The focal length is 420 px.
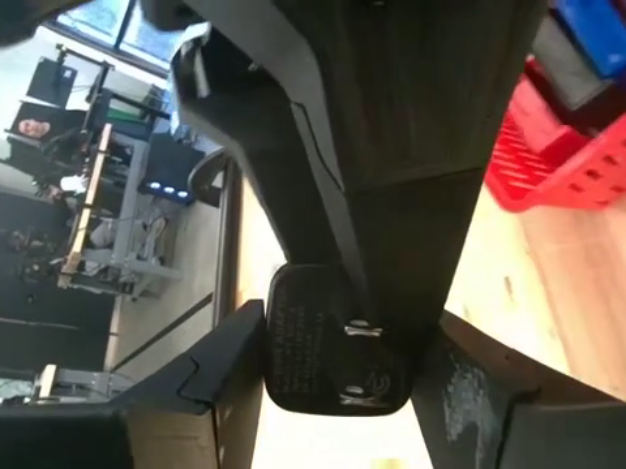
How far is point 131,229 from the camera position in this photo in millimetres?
3420

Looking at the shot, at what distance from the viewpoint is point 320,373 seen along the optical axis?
0.285ft

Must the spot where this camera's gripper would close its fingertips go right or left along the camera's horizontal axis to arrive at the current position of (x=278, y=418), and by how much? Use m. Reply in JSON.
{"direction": "left", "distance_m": 0.036}

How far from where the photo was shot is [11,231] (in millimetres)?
3447

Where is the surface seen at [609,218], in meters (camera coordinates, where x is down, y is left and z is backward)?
(-0.007, -0.130, -0.188)

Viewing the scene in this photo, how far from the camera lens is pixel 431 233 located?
7.0 centimetres

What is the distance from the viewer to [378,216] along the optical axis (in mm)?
67

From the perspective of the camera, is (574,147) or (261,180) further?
(574,147)

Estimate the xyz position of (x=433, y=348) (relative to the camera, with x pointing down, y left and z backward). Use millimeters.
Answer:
(22, -23, -82)

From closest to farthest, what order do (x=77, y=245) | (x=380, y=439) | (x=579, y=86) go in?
(x=579, y=86) < (x=380, y=439) < (x=77, y=245)

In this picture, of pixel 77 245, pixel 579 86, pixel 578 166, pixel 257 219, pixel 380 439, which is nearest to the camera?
pixel 578 166

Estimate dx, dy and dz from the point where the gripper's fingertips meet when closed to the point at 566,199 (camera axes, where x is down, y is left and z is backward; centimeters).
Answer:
(-3.3, -9.2, -5.6)

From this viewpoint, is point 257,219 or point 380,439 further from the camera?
point 257,219

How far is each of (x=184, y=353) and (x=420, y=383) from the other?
0.160 ft

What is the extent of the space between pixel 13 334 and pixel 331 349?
13.125 feet

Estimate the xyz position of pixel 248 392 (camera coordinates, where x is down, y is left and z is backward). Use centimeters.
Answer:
(2.9, 1.2, -7.7)

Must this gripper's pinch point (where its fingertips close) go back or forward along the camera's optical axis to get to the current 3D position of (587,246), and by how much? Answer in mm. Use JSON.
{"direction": "forward", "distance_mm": 83}

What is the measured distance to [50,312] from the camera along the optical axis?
339.3cm

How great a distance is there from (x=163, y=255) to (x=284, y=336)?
3746 mm

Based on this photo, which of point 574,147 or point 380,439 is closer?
point 574,147

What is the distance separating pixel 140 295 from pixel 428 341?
12.557 feet

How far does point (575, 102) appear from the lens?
17.7 centimetres

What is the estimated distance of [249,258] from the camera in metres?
0.501

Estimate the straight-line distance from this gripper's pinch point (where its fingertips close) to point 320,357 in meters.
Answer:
0.024

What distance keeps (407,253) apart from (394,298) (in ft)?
0.035

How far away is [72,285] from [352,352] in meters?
3.977

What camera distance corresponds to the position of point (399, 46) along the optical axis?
5.5 cm
